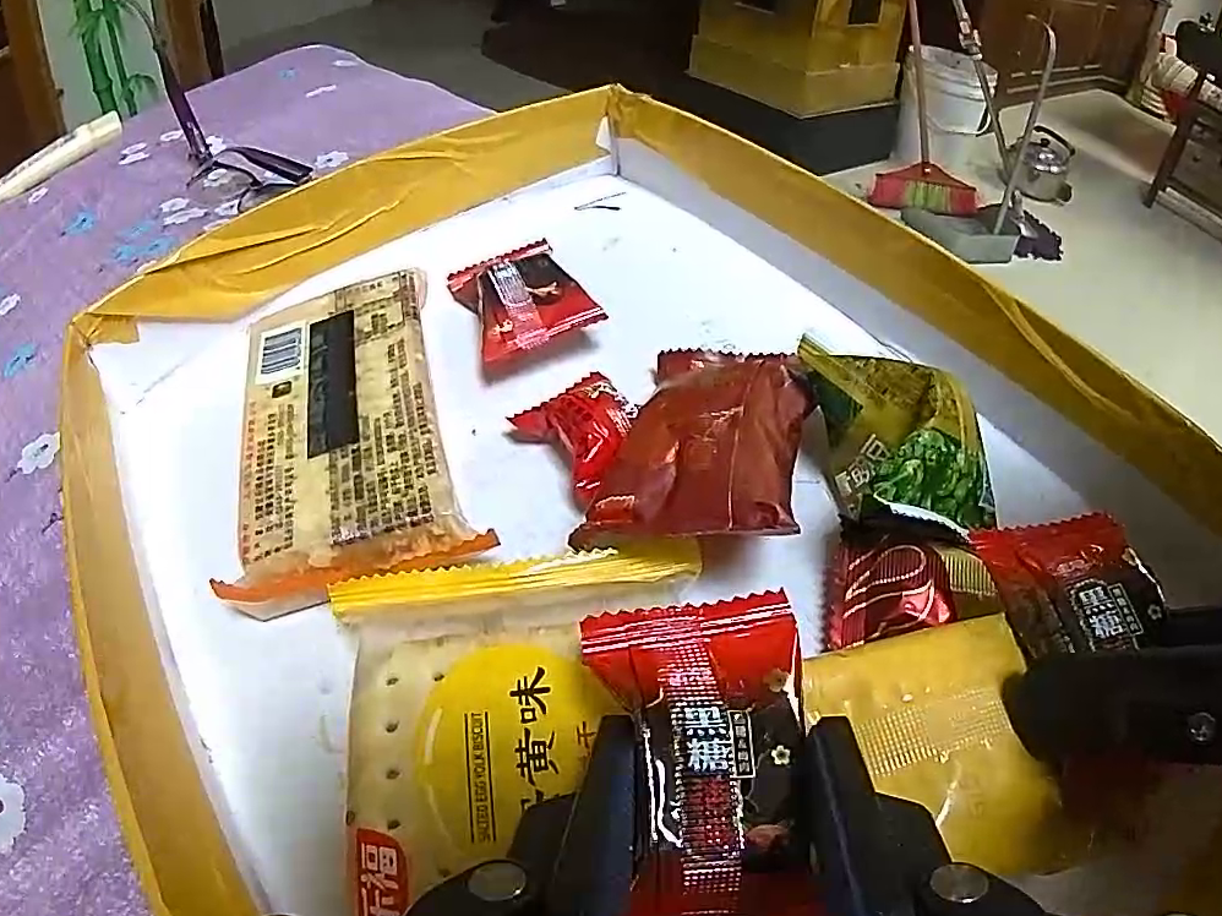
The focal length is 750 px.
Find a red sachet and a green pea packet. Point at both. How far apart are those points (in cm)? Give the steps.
Red sachet: at (725, 888), depth ≈ 10.6 cm
Green pea packet: at (901, 424), depth ≈ 17.0 cm
Gap in the image plane ≈ 9.0 cm
Depth gap = 17.0 - 10.6 = 6.4 cm
Straight-line distance = √(gap in the image plane² + depth gap²) = √(9.0² + 6.4²) = 11.0 cm
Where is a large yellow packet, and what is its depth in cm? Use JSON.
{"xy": [922, 694], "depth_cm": 12.9}
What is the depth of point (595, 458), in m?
0.18
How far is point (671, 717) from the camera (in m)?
0.12
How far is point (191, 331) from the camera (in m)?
0.21
